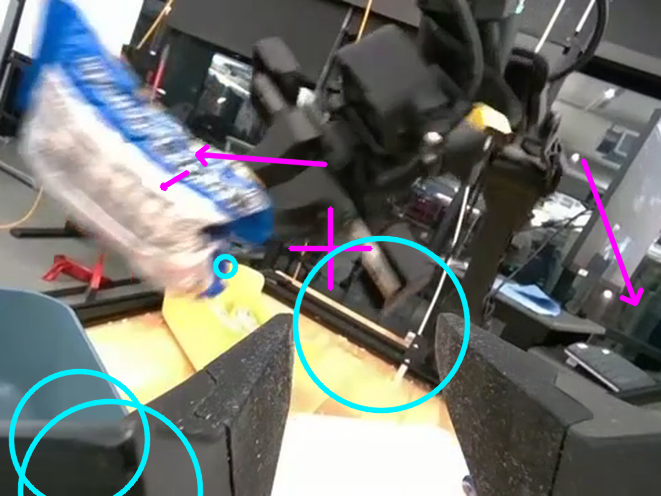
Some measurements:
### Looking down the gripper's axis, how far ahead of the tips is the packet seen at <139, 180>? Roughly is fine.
96 millimeters

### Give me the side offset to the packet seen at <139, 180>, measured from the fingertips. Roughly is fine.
90 millimeters to the left

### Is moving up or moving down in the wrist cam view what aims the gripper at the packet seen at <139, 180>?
up

